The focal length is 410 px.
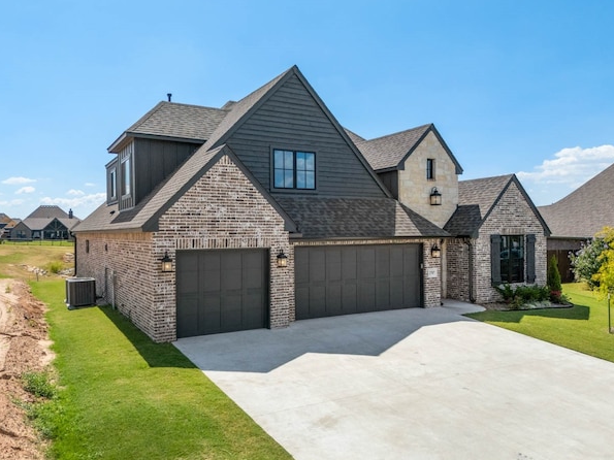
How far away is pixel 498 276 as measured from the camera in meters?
17.0

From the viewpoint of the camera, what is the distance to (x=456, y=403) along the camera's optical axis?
22.7ft

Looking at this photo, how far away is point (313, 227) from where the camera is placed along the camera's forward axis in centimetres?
1321

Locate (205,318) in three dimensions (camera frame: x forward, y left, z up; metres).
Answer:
(11.15, 2.80, -2.44)

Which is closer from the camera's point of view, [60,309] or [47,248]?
[60,309]

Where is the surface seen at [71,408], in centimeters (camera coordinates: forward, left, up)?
(646, 381, -290)

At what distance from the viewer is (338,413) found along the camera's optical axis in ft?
21.3

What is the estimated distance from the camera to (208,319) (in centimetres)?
1120

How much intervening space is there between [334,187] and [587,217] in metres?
21.2

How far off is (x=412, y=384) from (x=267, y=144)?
9294mm

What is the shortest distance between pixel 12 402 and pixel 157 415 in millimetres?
2363

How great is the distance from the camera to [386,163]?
57.5ft

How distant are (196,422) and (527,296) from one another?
14.9 m

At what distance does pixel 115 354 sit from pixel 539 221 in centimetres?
1735

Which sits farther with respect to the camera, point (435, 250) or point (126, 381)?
point (435, 250)

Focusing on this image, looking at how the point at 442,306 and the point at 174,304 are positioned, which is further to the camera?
the point at 442,306

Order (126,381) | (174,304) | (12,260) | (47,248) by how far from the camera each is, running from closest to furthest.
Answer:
(126,381) → (174,304) → (12,260) → (47,248)

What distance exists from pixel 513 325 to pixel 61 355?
1282cm

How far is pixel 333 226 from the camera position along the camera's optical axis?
13.6 metres

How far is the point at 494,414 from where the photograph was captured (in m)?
6.53

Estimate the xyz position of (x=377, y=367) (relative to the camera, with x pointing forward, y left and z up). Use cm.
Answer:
(872, -151, -298)

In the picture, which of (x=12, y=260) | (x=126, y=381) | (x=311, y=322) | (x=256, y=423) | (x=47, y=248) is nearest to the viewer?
(x=256, y=423)

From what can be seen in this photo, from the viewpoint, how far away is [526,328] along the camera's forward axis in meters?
12.5
